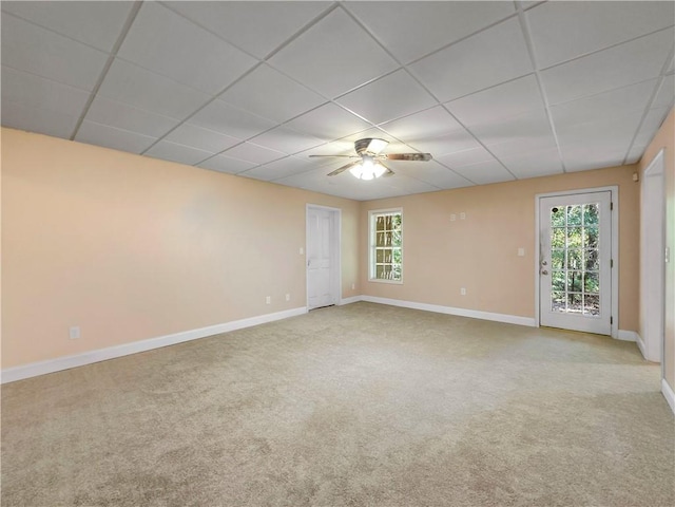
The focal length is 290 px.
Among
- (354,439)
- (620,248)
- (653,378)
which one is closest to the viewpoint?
(354,439)

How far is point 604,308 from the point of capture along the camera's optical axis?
13.9 feet

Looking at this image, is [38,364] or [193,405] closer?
[193,405]

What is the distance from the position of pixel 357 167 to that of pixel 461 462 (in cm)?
282

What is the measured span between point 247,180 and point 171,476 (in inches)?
160

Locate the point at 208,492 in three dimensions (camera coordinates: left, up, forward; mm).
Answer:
(684, -1265, 1547)

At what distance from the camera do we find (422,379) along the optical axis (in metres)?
2.87

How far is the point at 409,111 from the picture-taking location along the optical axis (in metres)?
2.46

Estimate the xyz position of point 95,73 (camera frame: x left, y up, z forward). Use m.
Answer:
(1.62, 1.20, 1.96)

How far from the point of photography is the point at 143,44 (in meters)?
1.68

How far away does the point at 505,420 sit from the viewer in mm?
2188

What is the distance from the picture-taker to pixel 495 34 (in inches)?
62.2

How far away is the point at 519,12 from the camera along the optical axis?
144 cm

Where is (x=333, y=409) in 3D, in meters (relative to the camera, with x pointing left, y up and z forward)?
(0.03, -1.25, 2.34)

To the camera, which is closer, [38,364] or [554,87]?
[554,87]

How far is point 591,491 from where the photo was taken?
154cm

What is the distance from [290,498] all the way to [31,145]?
157 inches

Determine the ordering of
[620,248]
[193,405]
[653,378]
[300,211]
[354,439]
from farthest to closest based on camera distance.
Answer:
[300,211] → [620,248] → [653,378] → [193,405] → [354,439]

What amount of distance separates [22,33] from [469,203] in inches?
224

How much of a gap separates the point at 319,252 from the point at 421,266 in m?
2.19

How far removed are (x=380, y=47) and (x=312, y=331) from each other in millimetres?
3782

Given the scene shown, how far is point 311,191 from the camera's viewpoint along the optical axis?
5875 mm

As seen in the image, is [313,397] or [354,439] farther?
[313,397]
